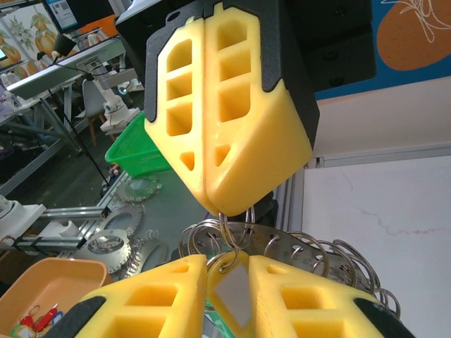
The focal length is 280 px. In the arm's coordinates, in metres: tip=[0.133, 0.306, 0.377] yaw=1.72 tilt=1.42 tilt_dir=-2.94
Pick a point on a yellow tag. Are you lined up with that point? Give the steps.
Yellow tag: at (227, 286)
Spot straight below the gripper: (228, 267)
Error right in the image: about -0.005 m
Error up in the image: about 0.002 m
Image right, in the arm's axes = (cos(yaw), sin(yaw)) = (cos(1.72), sin(1.72)) = (-0.149, 0.989)
Image up, in the arm's axes = (-sin(yaw), cos(yaw)) = (-0.989, -0.149)
Move = error right * image right + error up * image up = -0.005 * (-0.149, 0.989) + 0.002 * (-0.989, -0.149) = (-0.001, -0.005) m
New position = tip + move = (0.133, 0.306) + (-0.001, -0.005) = (0.132, 0.301) m
Distance to move = sqrt((-0.001)^2 + (-0.005)^2) = 0.005 m
Lined up (within 0.02 m)? 0.005 < 0.02, so yes
